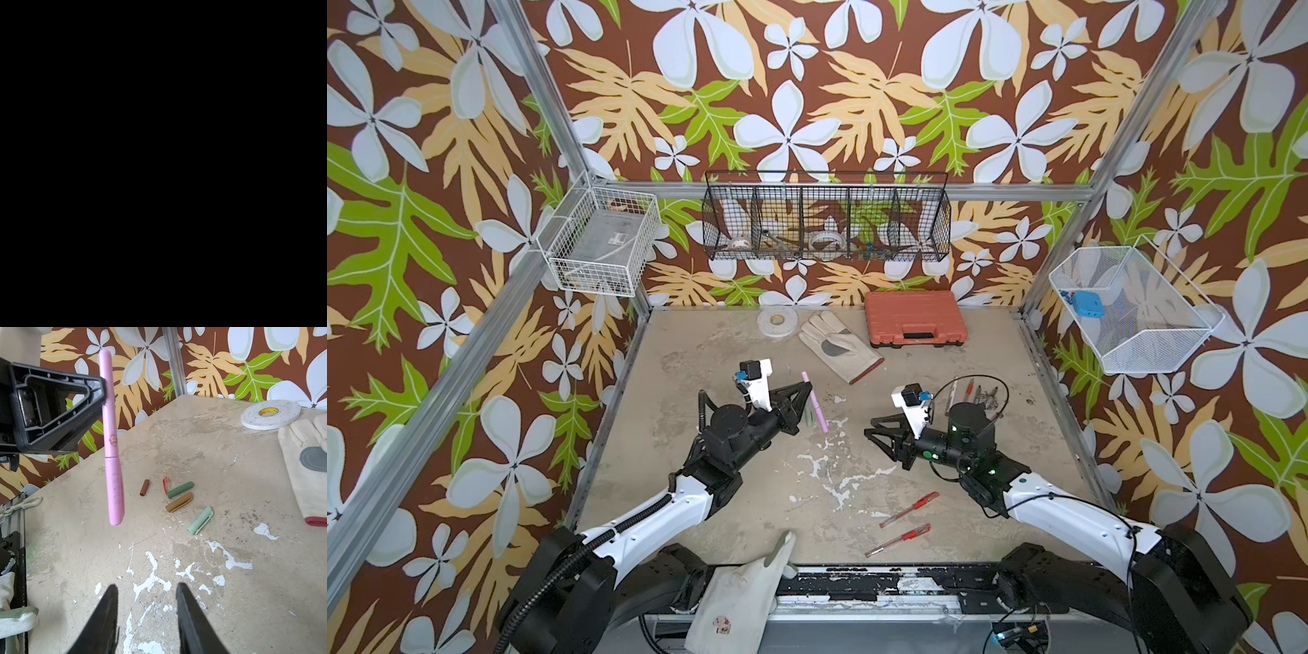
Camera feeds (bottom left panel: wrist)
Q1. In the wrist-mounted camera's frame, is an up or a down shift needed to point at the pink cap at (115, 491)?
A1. up

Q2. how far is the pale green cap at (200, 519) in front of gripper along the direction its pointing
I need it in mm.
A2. 194mm

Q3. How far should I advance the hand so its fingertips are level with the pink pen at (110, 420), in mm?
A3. 99mm

